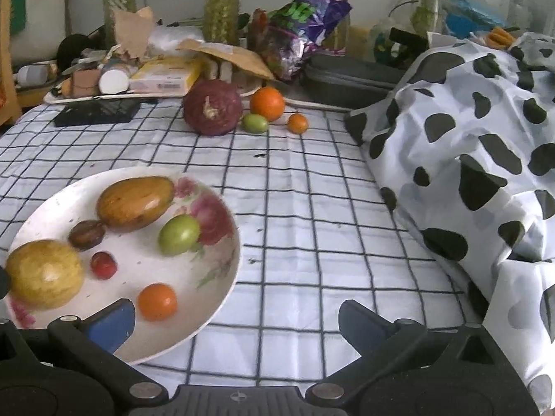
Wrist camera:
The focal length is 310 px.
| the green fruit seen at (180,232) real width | 4 centimeters |
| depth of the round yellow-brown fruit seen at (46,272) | 18 centimeters |
